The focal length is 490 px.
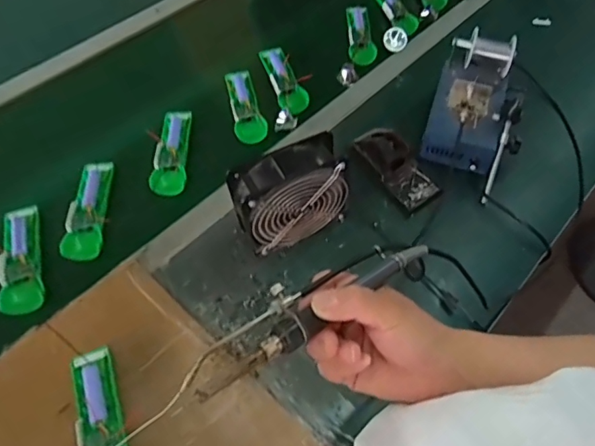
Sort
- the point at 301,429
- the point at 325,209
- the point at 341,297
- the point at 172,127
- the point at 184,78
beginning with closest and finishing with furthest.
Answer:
the point at 341,297 → the point at 301,429 → the point at 325,209 → the point at 172,127 → the point at 184,78

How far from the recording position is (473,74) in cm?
75.9

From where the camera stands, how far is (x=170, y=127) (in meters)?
0.80

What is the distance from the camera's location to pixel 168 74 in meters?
1.33

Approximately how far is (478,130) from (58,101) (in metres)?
1.11

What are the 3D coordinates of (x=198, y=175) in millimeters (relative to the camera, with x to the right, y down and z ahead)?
(-267, -134, 1423)

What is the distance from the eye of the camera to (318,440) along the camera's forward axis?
58.4cm

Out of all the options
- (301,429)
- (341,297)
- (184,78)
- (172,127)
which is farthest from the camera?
(184,78)

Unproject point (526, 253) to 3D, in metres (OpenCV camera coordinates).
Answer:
(0.337, 0.045, 0.689)

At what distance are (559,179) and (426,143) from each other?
0.27 metres

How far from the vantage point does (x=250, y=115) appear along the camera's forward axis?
80.2cm

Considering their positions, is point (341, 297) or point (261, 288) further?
point (261, 288)

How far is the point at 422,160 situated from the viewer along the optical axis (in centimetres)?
76.3

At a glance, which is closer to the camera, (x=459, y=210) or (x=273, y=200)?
(x=273, y=200)

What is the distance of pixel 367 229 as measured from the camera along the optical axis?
721 millimetres

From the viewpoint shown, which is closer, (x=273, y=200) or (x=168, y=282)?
(x=273, y=200)

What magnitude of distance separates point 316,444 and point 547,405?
0.38m

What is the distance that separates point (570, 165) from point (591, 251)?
0.61 meters

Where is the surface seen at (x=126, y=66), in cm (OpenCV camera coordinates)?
(-42.6, -40.1, 132.4)

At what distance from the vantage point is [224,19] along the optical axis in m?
1.21

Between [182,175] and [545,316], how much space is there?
3.449 feet

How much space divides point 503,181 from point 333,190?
0.41 m

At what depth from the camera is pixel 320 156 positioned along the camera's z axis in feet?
2.08
